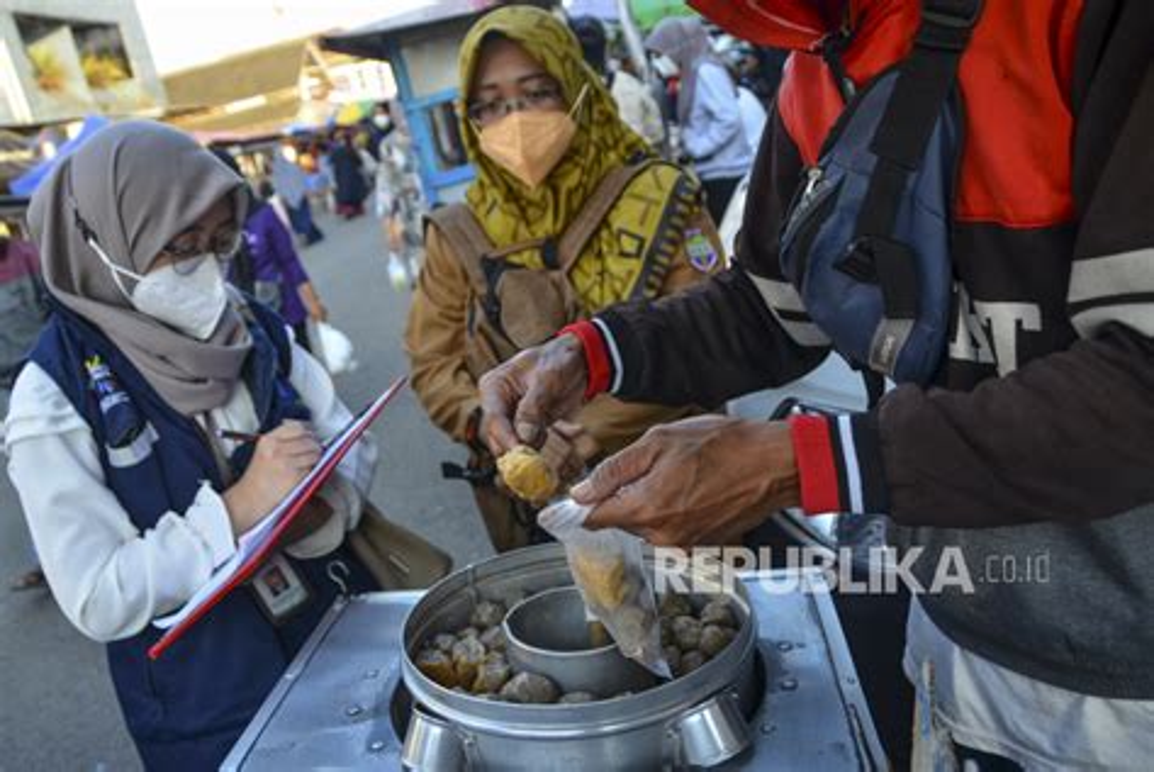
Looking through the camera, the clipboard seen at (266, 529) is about 1.18 meters away.
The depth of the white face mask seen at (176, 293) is 1.32 meters.
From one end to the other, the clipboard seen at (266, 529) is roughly 0.34 meters.
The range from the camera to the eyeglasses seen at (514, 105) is 1.57 meters.
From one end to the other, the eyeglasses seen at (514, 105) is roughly 0.11 meters.
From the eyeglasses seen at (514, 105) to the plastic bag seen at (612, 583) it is 0.78 meters.
